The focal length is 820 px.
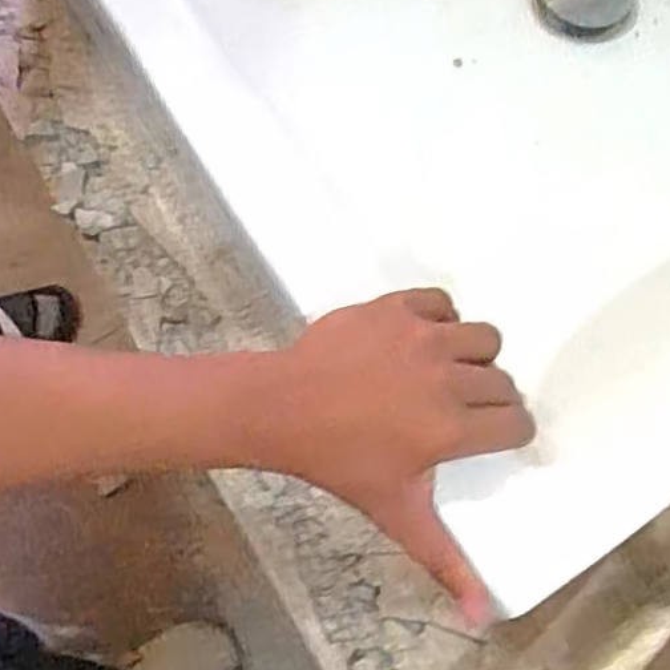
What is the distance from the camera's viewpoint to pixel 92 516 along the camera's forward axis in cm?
127.4

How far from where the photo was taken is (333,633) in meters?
0.480

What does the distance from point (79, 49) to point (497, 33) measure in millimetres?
305

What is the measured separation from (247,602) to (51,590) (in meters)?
0.291

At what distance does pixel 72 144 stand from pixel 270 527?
30.7 cm

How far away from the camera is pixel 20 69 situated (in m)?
0.600

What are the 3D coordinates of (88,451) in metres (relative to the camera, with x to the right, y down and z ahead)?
(-0.101, 0.047, 0.341)

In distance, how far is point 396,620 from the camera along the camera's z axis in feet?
1.575

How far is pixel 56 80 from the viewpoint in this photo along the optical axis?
0.594 metres

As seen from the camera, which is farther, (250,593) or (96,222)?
(250,593)

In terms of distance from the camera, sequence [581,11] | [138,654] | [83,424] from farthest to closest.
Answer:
[138,654]
[581,11]
[83,424]

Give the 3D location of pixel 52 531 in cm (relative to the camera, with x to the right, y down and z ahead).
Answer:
(-42.5, 29.4, 126.5)

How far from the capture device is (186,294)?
54.9cm

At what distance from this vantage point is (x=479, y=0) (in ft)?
1.870

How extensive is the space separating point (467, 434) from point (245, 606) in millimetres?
1021

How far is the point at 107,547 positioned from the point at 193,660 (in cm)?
21.0

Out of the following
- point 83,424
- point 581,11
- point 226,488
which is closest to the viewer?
point 83,424

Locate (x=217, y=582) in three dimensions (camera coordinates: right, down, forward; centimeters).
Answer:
(-17.8, 37.4, 126.9)

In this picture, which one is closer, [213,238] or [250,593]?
[213,238]

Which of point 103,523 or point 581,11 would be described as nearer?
point 581,11

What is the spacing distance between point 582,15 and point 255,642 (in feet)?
3.285

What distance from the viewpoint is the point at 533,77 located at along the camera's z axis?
570 mm

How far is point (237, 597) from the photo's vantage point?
1261mm
